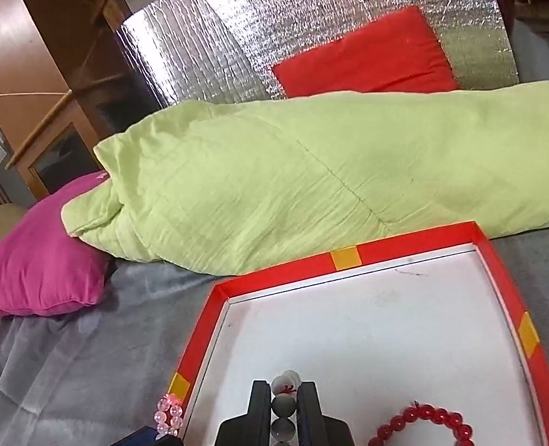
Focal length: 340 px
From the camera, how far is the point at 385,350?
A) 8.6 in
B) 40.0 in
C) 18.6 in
A
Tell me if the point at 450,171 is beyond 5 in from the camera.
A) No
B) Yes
B
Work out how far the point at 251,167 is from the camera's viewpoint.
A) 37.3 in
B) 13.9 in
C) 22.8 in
B
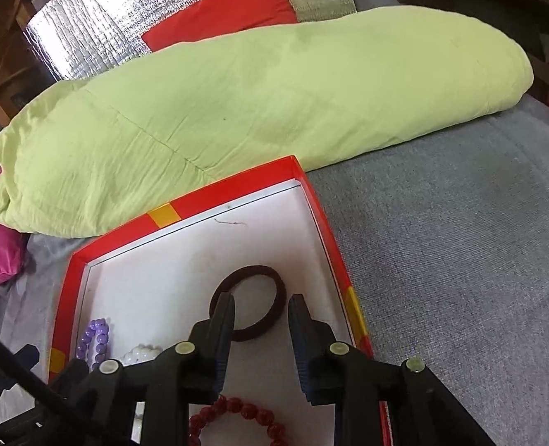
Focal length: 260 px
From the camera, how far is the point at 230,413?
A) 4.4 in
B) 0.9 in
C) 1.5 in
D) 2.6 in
A
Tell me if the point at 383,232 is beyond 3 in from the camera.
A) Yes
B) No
A
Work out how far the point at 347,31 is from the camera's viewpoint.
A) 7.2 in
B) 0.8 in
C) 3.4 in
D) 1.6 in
A
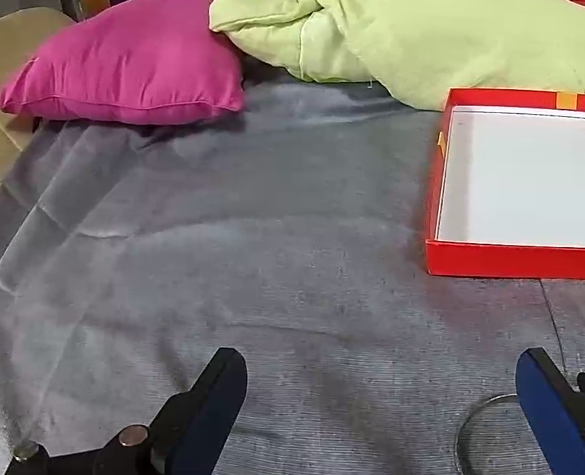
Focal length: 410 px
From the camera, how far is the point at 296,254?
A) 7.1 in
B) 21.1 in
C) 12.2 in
C
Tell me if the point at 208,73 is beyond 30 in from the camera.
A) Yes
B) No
B
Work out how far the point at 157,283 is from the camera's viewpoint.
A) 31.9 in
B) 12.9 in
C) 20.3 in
B
